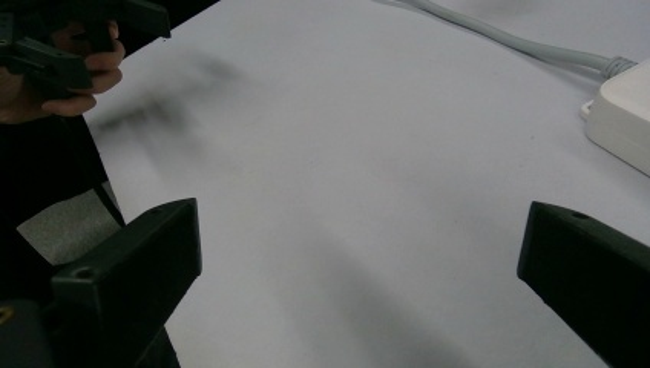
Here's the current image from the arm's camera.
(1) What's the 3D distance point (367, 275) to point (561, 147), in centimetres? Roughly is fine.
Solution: 12 centimetres.
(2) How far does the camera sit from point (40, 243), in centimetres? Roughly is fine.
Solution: 143 centimetres.
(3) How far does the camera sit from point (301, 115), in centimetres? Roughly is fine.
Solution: 27 centimetres.
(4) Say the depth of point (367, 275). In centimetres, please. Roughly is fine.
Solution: 17 centimetres.
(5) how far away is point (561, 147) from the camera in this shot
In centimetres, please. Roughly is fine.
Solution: 18 centimetres.
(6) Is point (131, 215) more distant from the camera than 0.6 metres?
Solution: No.
